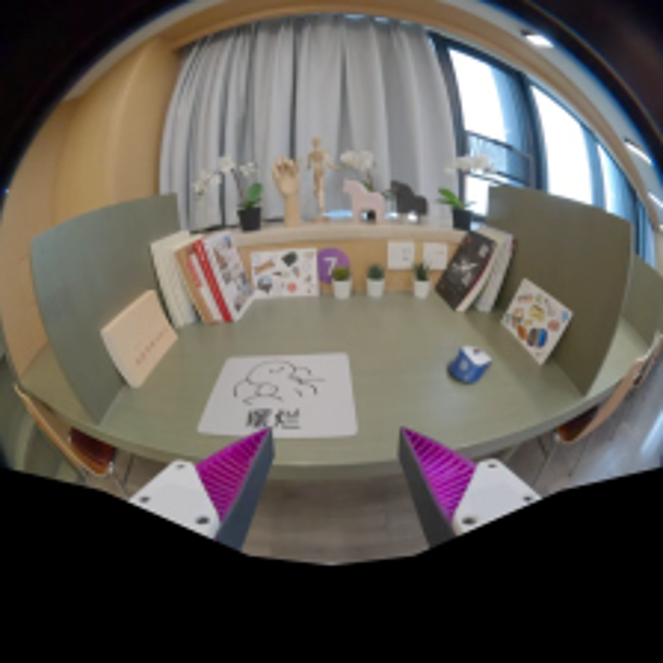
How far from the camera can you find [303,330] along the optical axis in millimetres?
629

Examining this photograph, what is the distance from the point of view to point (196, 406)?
1.332 feet

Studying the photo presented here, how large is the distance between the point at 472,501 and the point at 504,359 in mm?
536

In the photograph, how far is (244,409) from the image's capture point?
1.328 ft

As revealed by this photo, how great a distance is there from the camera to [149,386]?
0.446 metres

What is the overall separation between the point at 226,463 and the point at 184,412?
366 millimetres

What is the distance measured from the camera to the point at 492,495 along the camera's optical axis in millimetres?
66

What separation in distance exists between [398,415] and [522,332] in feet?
1.429

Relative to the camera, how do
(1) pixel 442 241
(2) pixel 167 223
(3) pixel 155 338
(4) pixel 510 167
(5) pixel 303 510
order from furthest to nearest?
1. (4) pixel 510 167
2. (5) pixel 303 510
3. (1) pixel 442 241
4. (2) pixel 167 223
5. (3) pixel 155 338

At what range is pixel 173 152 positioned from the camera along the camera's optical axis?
0.771 meters

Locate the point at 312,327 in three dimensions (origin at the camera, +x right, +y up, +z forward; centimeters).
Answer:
(-4.9, 0.9, 64.1)

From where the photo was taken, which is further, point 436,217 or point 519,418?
point 436,217

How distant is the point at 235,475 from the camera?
99mm

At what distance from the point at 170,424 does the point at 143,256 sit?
1.453ft

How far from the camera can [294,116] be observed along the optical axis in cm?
83.4

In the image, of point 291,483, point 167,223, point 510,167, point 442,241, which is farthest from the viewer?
point 510,167

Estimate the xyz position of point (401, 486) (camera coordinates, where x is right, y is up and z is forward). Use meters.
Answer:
(0.297, -0.672, 0.939)

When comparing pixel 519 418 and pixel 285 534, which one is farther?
pixel 285 534

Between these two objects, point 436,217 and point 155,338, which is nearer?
point 155,338

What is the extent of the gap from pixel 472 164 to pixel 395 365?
680 millimetres

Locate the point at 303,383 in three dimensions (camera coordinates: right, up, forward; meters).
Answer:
(-0.052, -0.095, 0.462)

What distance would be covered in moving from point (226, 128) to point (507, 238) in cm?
113.1

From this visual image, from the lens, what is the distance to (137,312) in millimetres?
480
